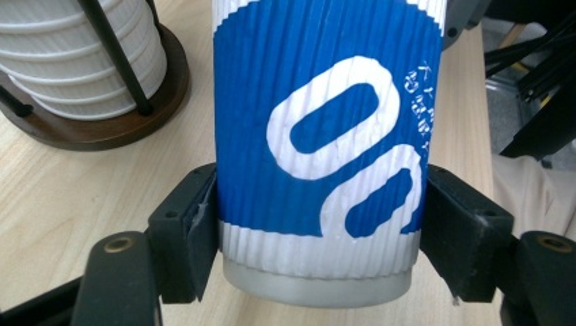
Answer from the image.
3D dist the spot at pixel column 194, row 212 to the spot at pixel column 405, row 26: 6 cm
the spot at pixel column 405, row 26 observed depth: 6 cm
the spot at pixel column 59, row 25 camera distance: 12 cm
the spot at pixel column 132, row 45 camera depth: 15 cm
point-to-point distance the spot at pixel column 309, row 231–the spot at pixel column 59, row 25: 13 cm
